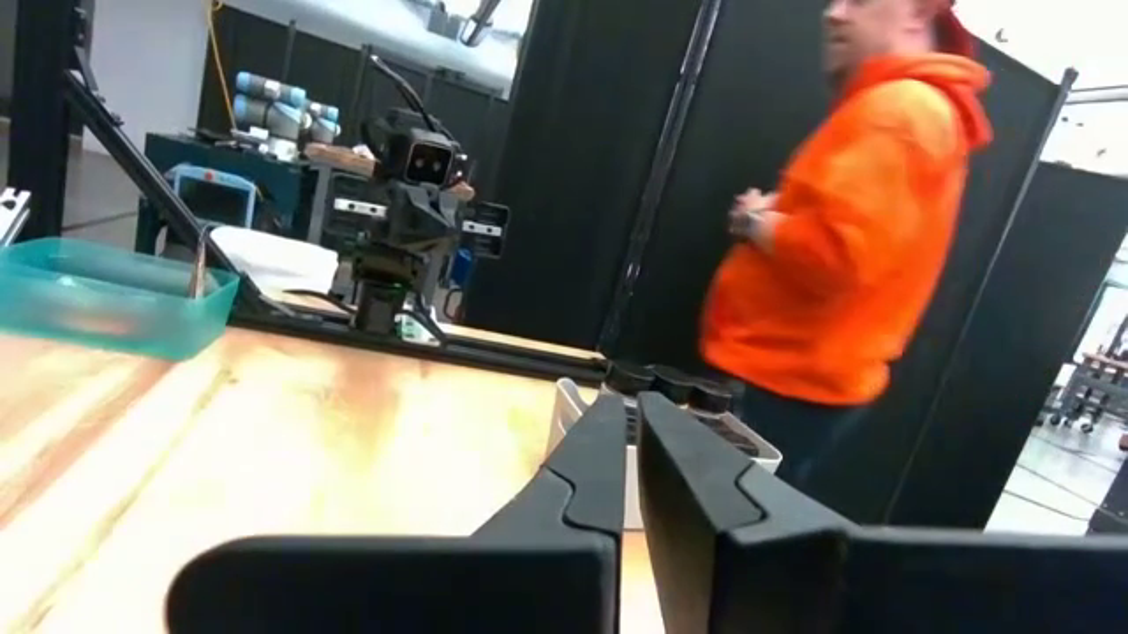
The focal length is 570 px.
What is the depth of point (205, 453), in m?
0.426
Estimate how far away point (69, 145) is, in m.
0.592
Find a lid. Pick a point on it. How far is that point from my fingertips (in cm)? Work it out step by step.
Where the fingertips would meet: at (624, 417), depth ~ 10.9 cm
Lid: at (628, 377), depth ~ 55.0 cm
Ahead = object depth - fingertip depth = 55.0 - 10.9 = 44.1 cm
Right of the fingertips ~ 4.7 cm
Down from the fingertips ~ 3.7 cm
Total distance = sqrt(ahead**2 + right**2 + down**2) = sqrt(44.1**2 + 4.7**2 + 3.7**2) = 44.5 cm
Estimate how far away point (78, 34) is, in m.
0.567
